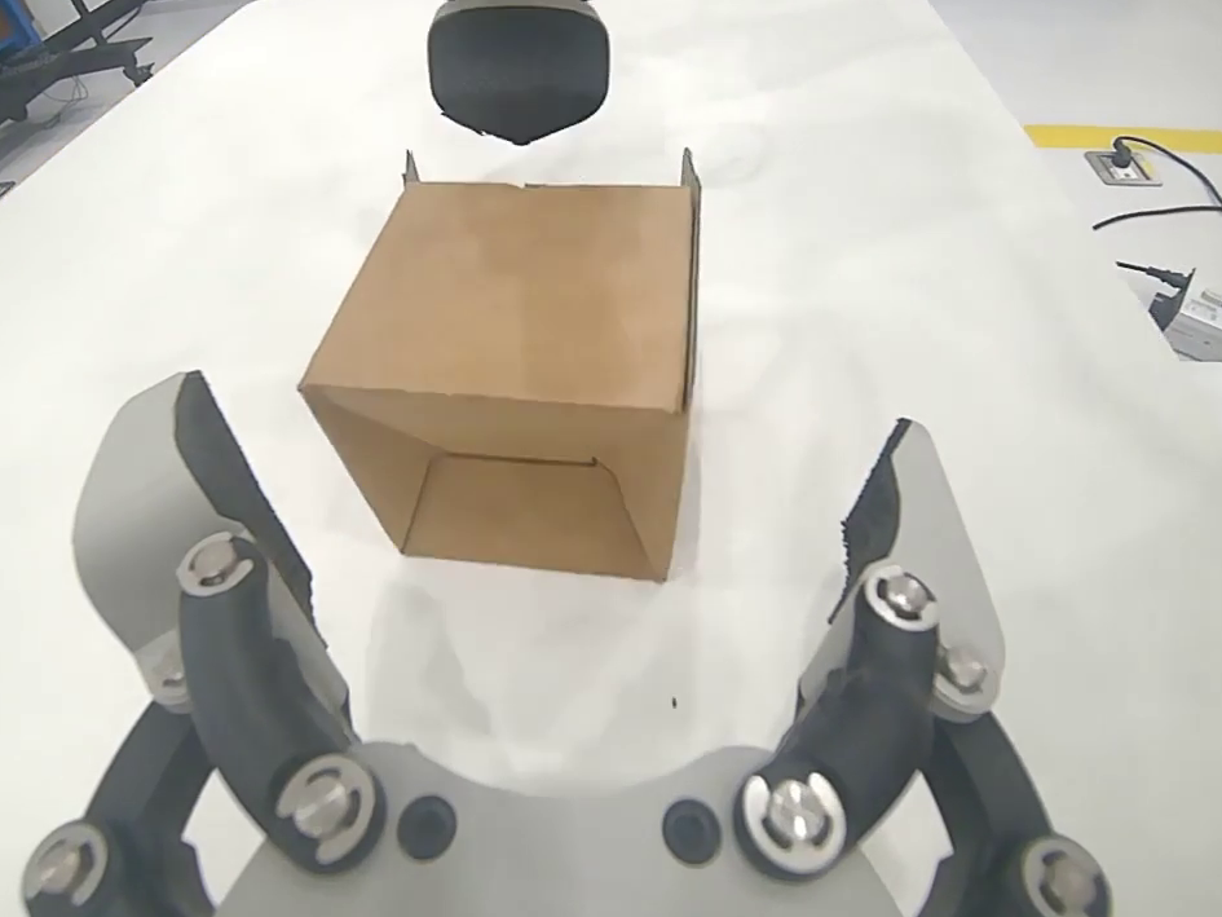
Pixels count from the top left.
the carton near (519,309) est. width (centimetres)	8
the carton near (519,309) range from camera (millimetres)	139
